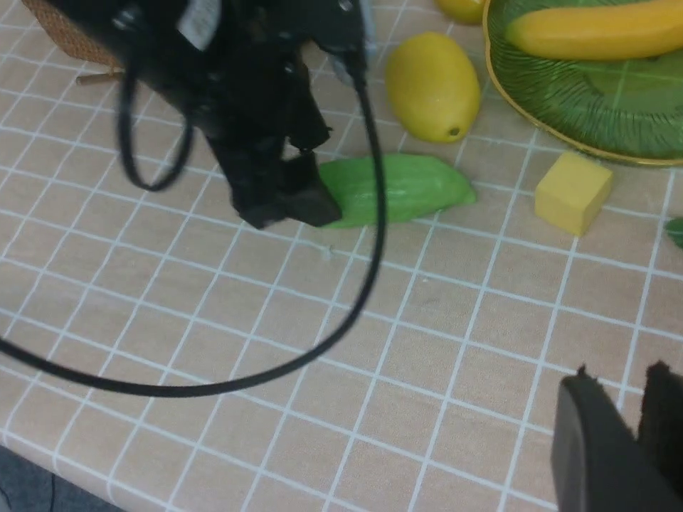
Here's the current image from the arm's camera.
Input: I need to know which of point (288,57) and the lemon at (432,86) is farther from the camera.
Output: The lemon at (432,86) is the more distant one.
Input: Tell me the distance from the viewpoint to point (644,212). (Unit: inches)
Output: It's roughly 16.7 in from the lens.
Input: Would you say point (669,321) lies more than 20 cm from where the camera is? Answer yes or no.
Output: Yes
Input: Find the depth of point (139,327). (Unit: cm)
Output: Looks like 47.8 cm.
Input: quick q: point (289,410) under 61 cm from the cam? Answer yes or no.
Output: Yes
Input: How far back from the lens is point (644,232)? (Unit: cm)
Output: About 41.7 cm from the camera.
